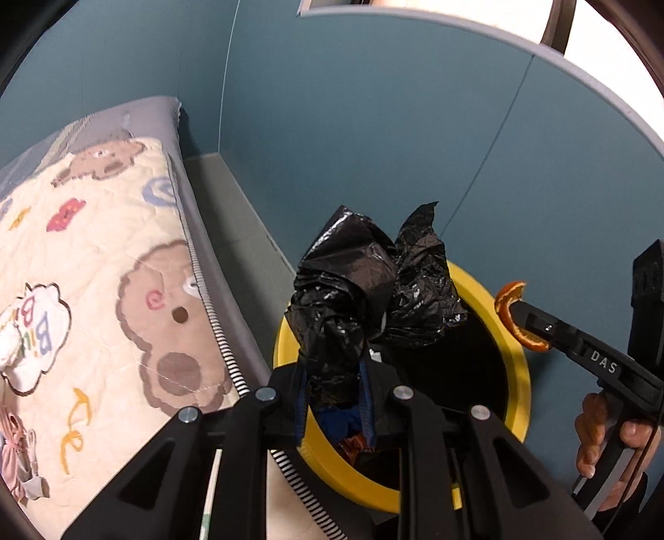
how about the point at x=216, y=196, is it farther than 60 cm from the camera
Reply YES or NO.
YES

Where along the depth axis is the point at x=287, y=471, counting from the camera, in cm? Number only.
14.2

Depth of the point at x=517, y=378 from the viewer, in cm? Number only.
21.4

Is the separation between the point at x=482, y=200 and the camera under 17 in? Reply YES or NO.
YES

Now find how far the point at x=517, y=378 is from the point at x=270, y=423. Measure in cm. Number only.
27.7

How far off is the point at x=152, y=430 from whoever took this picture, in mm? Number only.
128

